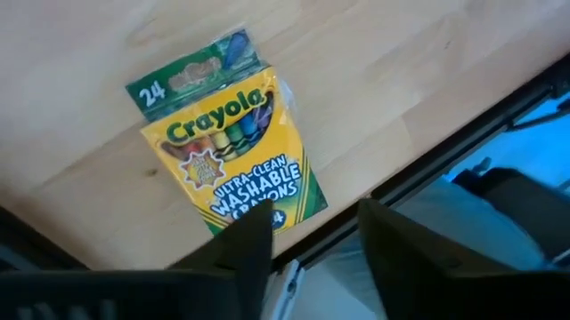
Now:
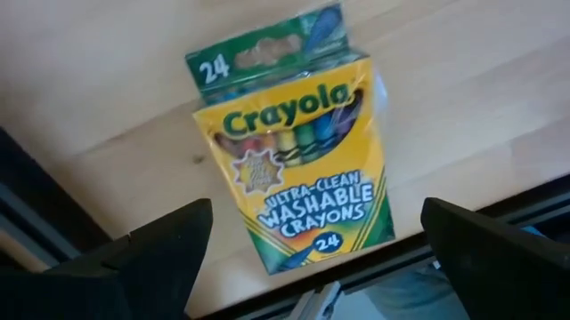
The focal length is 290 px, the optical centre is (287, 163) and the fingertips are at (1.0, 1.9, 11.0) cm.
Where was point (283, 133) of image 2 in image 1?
[217, 134]
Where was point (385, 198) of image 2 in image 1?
[310, 173]
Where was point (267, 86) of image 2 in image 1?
[197, 99]
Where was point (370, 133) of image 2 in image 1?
[286, 123]
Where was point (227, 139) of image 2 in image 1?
[172, 146]
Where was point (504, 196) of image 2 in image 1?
[411, 159]
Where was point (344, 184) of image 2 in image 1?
[274, 167]
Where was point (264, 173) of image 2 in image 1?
[208, 169]
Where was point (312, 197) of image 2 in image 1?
[251, 183]
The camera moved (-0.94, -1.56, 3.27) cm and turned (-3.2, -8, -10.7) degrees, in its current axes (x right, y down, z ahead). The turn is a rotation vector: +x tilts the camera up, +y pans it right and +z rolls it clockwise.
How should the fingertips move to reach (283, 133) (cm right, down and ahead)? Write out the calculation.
In image 1: (217, 134)
Lens distortion: small
Without the rotation = (217, 134) rotated by (3.2, 8, 10.7) degrees = (266, 110)
Parallax in y = 110 - 133 = -23 px
Pixels from centre = 110 - 163 = -53 px
Depth = (focal length * move down - pixels from centre * move ahead) / parallax = (290 * (-1.56) - (-53) * 3.27) / (-23) = (-452.4 - (-173.31)) / (-23) = -279.09 / (-23) = 12.1 cm
Right of the camera = (x - centre x) * depth / focal length = (283 - 287) * 12.1 / 290 = -0.2 cm
Down from the camera = (y - centre y) * depth / focal length = (133 - 163) * 12.1 / 290 = -1.3 cm
Offset = (right, down, depth) - fingertips = (-0.2, -1.3, 12.1) - (1.0, 1.9, 11.0) = (-1.2, -3.2, 1.1) cm
Would closing now pinch that exact spot? no
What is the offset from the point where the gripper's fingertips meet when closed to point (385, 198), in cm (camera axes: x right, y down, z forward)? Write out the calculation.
In image 1: (310, 173)
Lens distortion: small
Without the rotation = (310, 173) rotated by (3.2, 8, 10.7) degrees = (350, 165)
Parallax in x = 350 - 385 = -35 px
Pixels from centre = 350 - 287 = 63 px
Depth = (focal length * move right - pixels from centre * move ahead) / parallax = (290 * (-0.94) - 63 * 3.27) / (-35) = (-272.6 - 206.01) / (-35) = -478.61 / (-35) = 13.7 cm
Right of the camera = (x - centre x) * depth / focal length = (385 - 287) * 13.7 / 290 = 4.6 cm
Down from the camera = (y - centre y) * depth / focal length = (198 - 163) * 13.7 / 290 = 1.7 cm
Offset = (right, down, depth) - fingertips = (4.6, 1.7, 13.7) - (1.0, 1.9, 11.0) = (3.6, -0.2, 2.7) cm
Would closing now pinch that exact spot? no
